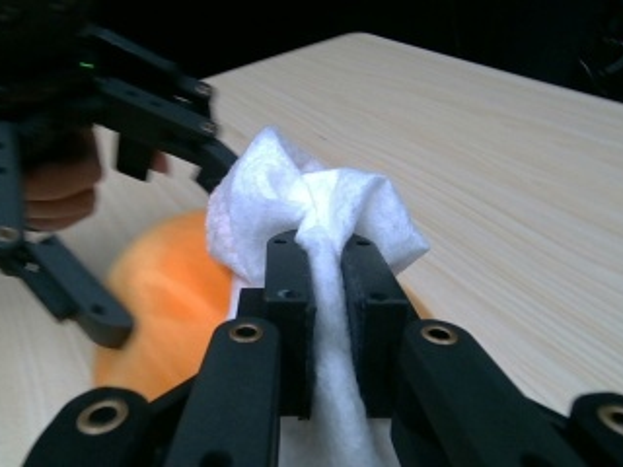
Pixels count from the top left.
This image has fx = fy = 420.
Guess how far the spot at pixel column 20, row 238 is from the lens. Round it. 12 cm.
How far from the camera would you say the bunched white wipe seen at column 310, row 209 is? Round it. 10 cm.
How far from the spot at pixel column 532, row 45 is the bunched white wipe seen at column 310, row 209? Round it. 167 cm.
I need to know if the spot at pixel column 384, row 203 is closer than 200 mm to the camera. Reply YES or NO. YES.
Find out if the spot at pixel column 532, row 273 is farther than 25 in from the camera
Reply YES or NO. NO.
